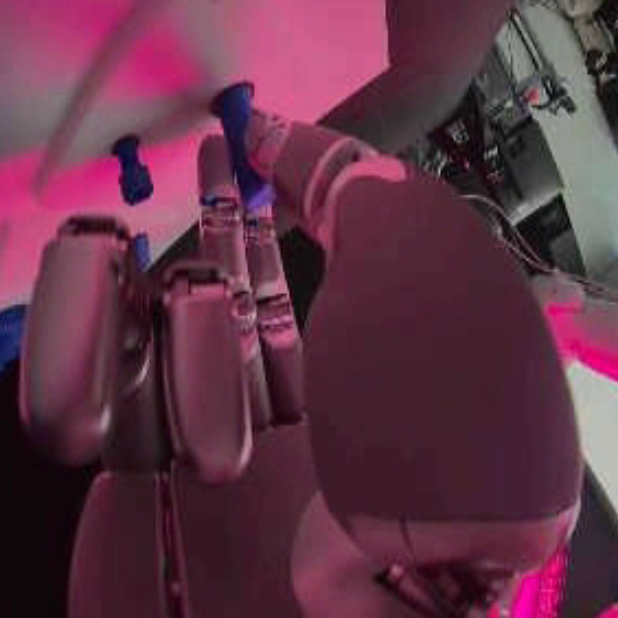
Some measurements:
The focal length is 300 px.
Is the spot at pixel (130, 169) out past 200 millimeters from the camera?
no
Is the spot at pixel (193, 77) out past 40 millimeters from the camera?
yes
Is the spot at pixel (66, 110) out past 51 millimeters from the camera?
yes
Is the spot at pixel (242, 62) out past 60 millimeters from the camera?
yes
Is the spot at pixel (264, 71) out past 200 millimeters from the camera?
no
